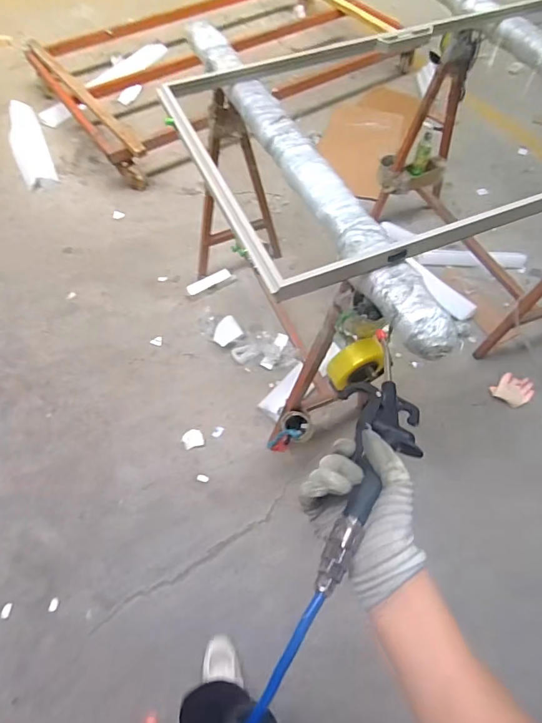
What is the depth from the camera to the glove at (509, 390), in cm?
158.3
